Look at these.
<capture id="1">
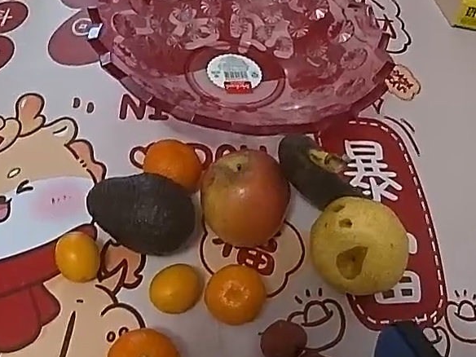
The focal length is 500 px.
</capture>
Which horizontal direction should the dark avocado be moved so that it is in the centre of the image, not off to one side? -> right
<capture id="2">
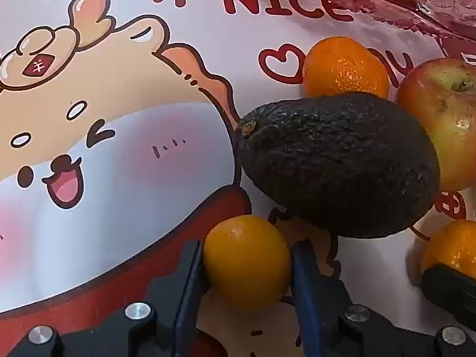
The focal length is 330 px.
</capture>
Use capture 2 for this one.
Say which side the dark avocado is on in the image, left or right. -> right
